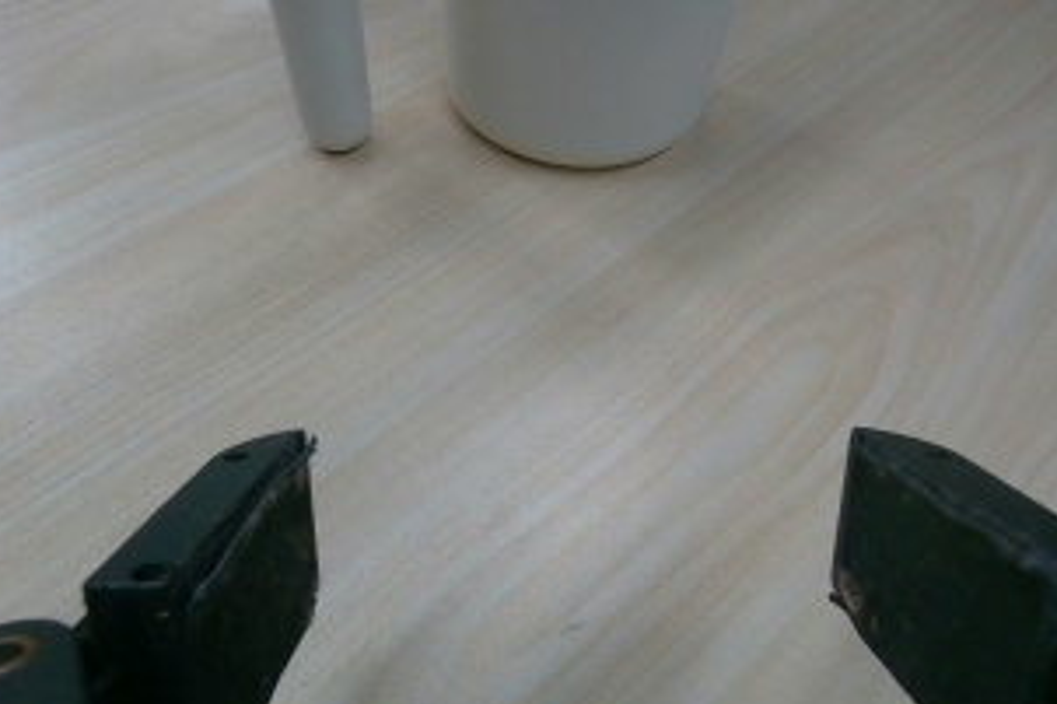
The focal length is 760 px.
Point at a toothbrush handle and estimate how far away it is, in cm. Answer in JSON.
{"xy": [323, 75], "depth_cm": 17.1}
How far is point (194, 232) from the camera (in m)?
0.173
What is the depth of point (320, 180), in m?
0.186
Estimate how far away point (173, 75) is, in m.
0.207
